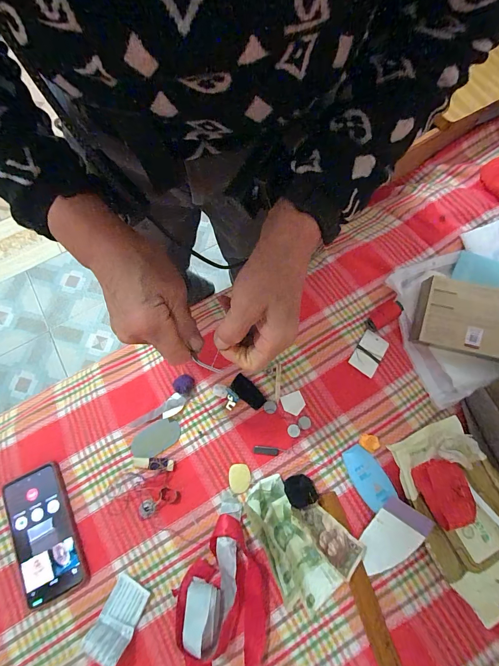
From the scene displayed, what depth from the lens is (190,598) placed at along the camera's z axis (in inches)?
15.33

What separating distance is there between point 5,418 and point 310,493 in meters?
0.497

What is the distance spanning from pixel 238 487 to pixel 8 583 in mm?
322

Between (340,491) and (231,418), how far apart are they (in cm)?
18.1

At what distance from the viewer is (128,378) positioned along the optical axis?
1.683 ft

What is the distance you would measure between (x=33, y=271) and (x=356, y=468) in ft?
4.678

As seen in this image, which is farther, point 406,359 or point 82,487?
point 406,359

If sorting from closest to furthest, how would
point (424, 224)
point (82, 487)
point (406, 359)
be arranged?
point (82, 487)
point (406, 359)
point (424, 224)

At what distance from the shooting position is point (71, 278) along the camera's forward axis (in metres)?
1.273

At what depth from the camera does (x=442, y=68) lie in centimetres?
22.9

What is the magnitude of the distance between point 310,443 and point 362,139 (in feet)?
1.232

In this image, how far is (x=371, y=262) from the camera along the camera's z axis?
21.43 inches

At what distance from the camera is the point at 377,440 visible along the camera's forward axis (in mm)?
456

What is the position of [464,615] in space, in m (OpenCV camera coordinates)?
(0.263, 0.346, 0.384)

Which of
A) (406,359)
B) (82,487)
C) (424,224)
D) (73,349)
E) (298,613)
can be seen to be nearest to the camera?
(298,613)

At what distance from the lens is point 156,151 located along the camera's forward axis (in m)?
0.304

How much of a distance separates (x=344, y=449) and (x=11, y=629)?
486mm

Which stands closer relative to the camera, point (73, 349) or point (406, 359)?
point (406, 359)

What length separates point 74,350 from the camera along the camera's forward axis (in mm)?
1179

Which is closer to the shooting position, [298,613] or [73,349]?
[298,613]

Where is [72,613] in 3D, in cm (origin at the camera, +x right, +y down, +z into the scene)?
(-22.8, 36.0, 40.4)

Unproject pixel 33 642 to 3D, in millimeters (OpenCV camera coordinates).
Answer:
(-272, 388, 395)

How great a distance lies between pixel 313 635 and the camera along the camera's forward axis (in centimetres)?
39.1
